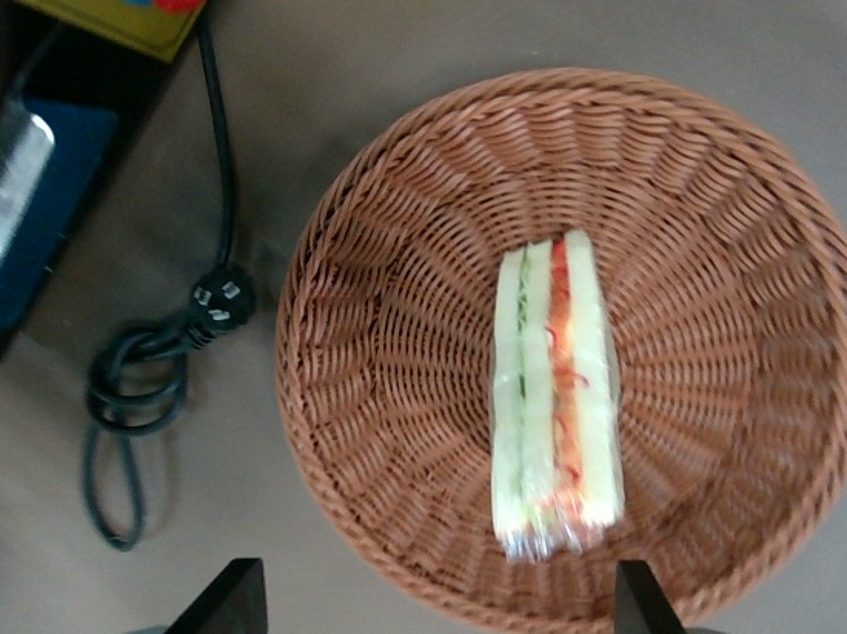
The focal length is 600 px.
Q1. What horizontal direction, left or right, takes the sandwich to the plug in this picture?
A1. Left

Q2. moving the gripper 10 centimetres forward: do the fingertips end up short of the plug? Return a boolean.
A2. True

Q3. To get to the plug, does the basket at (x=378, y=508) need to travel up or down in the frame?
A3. Up

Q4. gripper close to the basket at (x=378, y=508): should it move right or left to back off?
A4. Right

